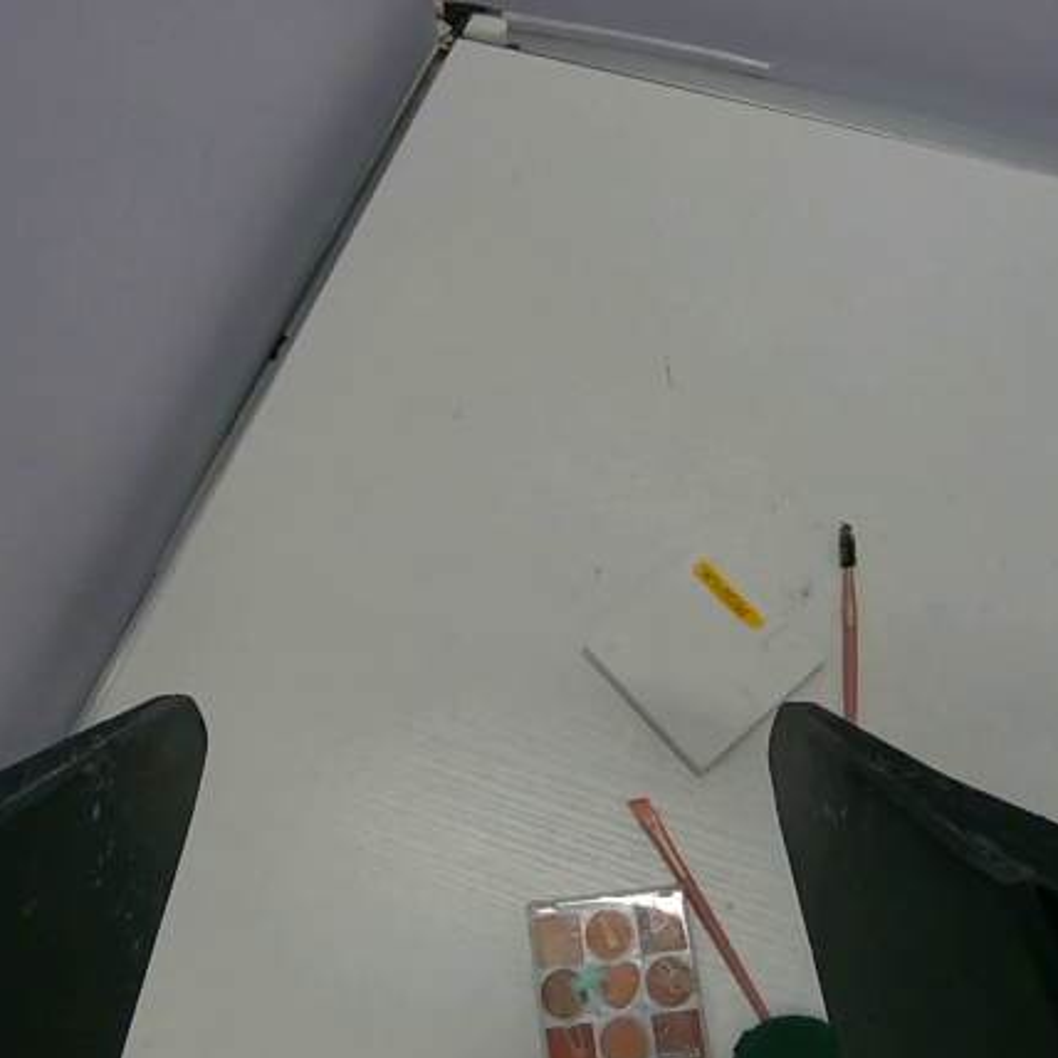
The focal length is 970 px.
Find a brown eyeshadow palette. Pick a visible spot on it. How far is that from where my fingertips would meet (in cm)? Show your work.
Where the fingertips would meet: pixel (485, 719), depth ≈ 14.9 cm
Brown eyeshadow palette: pixel (621, 1014), depth ≈ 37.8 cm
Ahead = object depth - fingertip depth = 37.8 - 14.9 = 22.9 cm
Right of the fingertips ≈ 4.5 cm
Down from the fingertips ≈ 14.2 cm
Total distance = √(ahead² + right² + down²) = √(22.9² + 4.5² + 14.2²) = 27.3 cm
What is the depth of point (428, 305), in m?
0.516
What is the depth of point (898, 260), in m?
0.508
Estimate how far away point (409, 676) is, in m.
0.439
